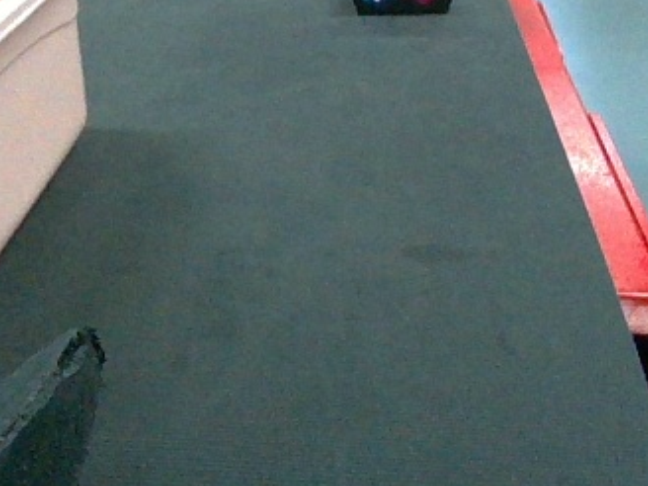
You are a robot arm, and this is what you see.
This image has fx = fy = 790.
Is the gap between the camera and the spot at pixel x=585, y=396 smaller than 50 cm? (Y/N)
Y

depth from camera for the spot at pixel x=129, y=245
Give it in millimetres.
Depth: 477 mm.

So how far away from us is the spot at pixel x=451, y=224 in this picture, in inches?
The camera is 19.4 in from the spot at pixel x=451, y=224.

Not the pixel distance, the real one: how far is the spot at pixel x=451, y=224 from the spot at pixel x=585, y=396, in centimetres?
14.8 cm or so.

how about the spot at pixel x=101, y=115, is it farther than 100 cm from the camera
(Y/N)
N

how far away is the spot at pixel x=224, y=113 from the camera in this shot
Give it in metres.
The camera is 0.622 m from the spot at pixel x=224, y=113.

